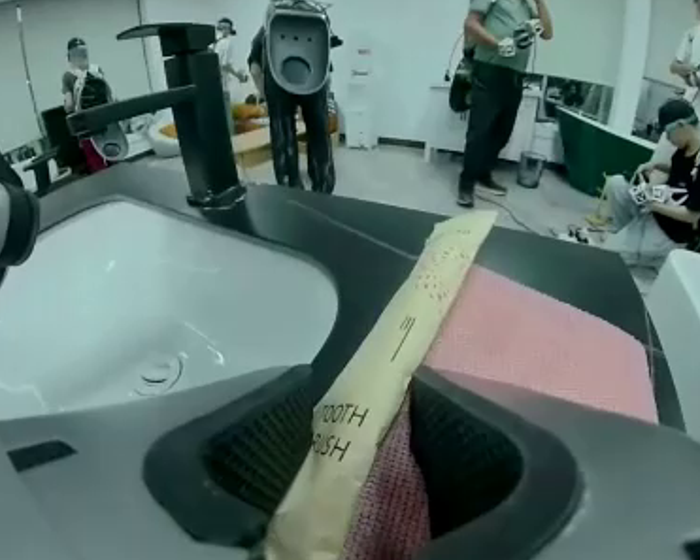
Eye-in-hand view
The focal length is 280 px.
Which is farther from the spot the photo was taken from, the point at x=170, y=240 or the point at x=359, y=183? Answer: the point at x=359, y=183
Compute the depth of the point at x=536, y=102 in camera coordinates. Answer: 1.92 metres
Point to a packet, then give the depth in meters. Answer: x=397, y=353, 0.12 metres
